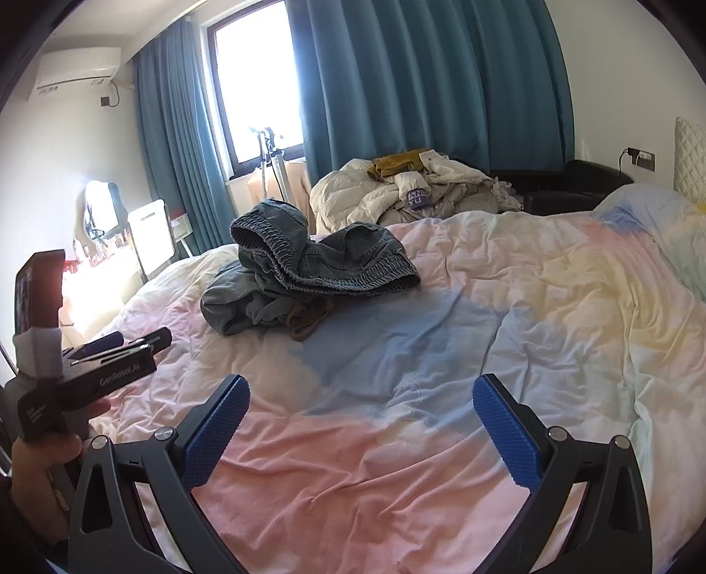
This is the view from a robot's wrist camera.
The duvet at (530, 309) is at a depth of 362mm.
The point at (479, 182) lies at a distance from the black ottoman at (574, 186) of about 820mm.
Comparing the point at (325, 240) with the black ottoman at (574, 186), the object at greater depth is the black ottoman at (574, 186).
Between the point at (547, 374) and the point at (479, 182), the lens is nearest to the point at (547, 374).
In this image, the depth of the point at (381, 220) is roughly 1096mm.
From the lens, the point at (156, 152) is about 1391mm away.
